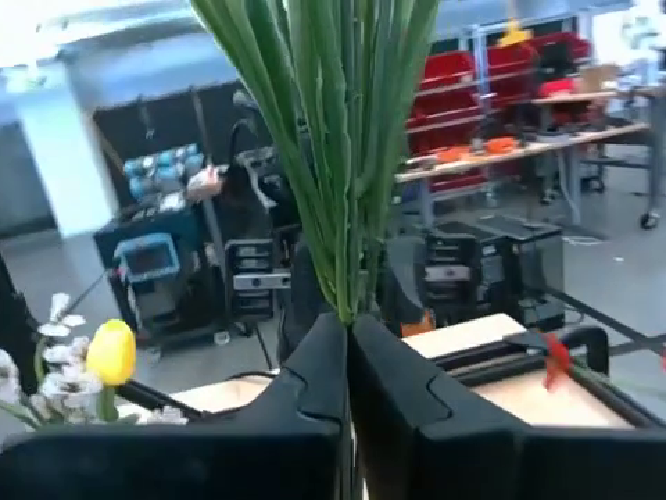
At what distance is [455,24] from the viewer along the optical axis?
4.090m

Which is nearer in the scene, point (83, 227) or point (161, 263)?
point (161, 263)

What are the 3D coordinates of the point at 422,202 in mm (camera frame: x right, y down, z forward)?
(651, -353, 3340)

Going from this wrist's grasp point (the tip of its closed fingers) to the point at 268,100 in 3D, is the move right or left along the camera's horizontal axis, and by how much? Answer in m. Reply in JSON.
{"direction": "left", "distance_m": 0.018}

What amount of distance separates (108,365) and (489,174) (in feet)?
15.161

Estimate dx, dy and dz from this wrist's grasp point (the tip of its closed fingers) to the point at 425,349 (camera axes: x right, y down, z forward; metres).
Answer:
(0.153, 0.150, 0.664)

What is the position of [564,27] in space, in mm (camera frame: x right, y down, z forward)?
(2026, -1963, 4049)

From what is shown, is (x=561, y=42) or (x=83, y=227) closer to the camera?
(x=561, y=42)

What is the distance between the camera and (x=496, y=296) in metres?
2.309

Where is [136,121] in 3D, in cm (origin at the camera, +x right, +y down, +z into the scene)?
(-192.1, -125.5, 423.5)

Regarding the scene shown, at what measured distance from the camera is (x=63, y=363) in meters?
0.312

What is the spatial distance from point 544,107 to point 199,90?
125.11 inches

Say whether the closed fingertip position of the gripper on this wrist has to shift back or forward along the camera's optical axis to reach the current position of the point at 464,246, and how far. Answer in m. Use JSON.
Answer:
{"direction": "forward", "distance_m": 0.226}

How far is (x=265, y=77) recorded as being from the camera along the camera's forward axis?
9.7 centimetres

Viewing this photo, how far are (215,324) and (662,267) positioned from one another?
2661mm

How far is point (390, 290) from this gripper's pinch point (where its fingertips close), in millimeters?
172

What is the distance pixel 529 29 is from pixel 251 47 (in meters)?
4.714

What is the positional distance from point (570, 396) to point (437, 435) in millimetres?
670

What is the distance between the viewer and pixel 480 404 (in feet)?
0.212

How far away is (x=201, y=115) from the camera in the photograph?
14.361ft

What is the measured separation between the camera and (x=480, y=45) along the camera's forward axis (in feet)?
13.197

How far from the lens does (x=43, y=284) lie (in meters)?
3.941

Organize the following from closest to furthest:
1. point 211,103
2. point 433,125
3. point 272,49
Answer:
point 272,49
point 433,125
point 211,103

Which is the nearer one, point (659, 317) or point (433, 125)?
point (659, 317)

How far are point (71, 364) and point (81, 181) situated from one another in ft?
15.956

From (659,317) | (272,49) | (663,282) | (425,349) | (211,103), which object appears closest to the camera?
(272,49)

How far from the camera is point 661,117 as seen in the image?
312.0 centimetres
